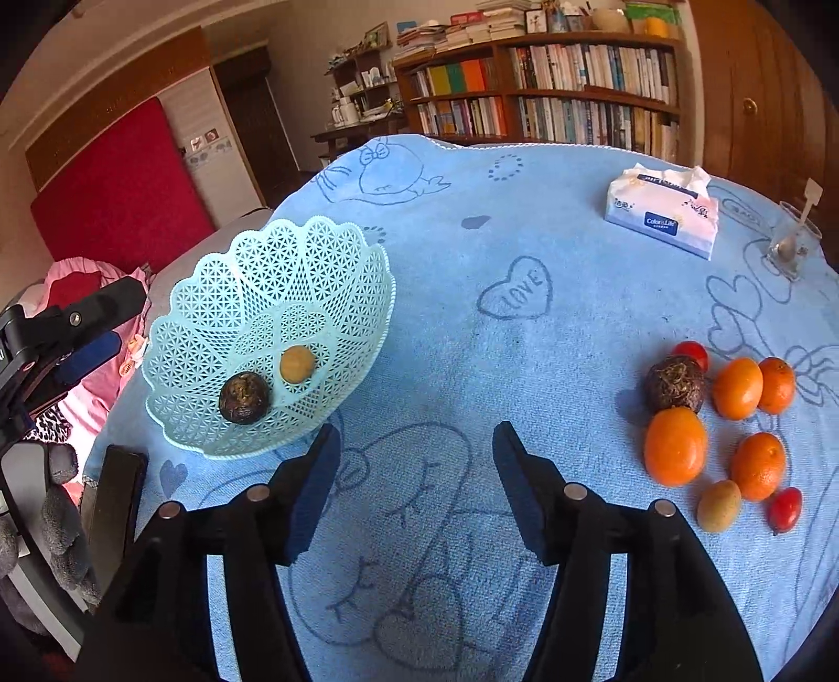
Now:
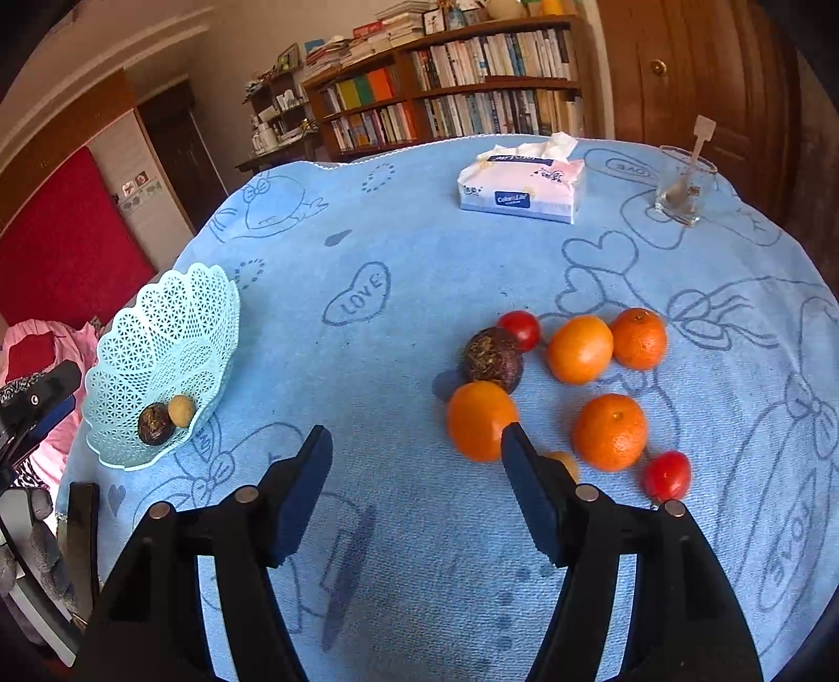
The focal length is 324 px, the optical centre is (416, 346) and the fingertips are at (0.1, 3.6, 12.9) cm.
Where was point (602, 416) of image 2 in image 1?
[761, 452]
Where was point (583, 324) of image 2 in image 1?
[747, 366]
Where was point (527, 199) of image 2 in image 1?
[674, 227]
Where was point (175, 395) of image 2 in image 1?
[272, 365]
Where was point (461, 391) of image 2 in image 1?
[662, 414]
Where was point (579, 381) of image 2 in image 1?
[735, 417]
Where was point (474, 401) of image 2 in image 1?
[676, 426]
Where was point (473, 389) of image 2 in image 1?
[675, 414]
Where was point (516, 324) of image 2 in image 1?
[696, 355]
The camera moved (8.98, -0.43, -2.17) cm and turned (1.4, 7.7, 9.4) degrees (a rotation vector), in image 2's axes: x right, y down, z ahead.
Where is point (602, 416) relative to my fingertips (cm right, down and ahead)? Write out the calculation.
In image 1: (761, 452)
Lens distortion: too large to triangulate
Depth by eye ≈ 13.0 cm
Right of the camera ≈ 8.7 cm
Down from the camera ≈ 3.3 cm
Offset = (right, down, depth) − fingertips = (8.7, 3.3, 13.0) − (0.1, 3.6, 12.9) = (8.6, -0.3, 0.1) cm
Between the fingers? no
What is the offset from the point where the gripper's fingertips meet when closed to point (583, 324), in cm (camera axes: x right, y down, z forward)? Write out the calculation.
In image 1: (747, 366)
Lens distortion: too large to triangulate
Depth by eye ≈ 16.3 cm
Right of the camera ≈ 9.3 cm
Down from the camera ≈ -1.2 cm
Offset = (right, down, depth) − fingertips = (9.3, -1.2, 16.3) − (0.1, 3.6, 12.9) = (9.2, -4.8, 3.4) cm
Between the fingers? no
